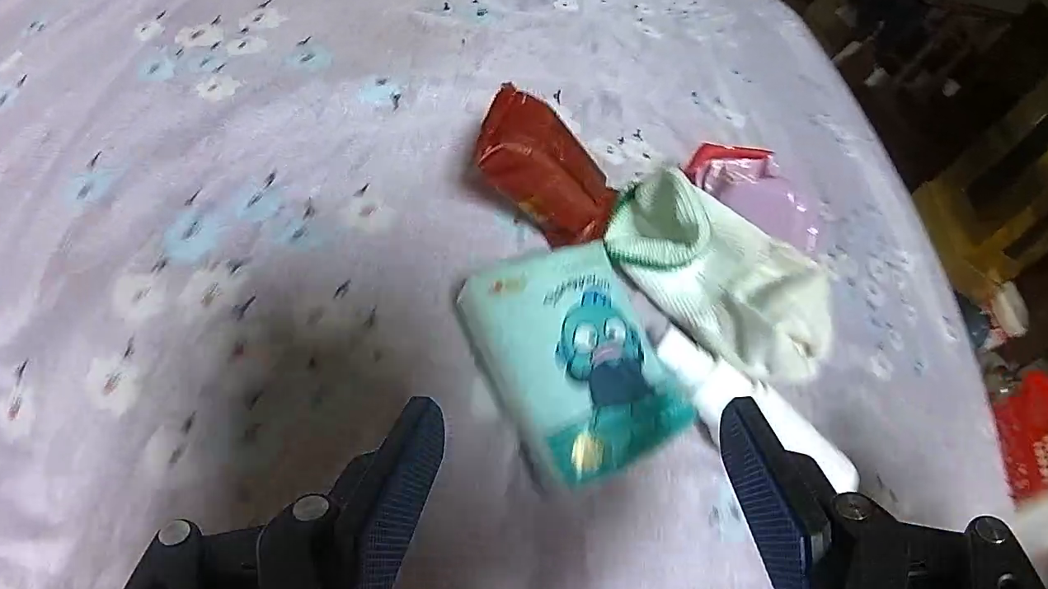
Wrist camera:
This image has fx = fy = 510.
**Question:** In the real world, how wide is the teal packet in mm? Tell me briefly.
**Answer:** Somewhere near 50 mm.

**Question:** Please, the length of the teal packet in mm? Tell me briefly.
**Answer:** Best guess, 72 mm.

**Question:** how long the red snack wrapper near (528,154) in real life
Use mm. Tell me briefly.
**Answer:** Estimated 62 mm.

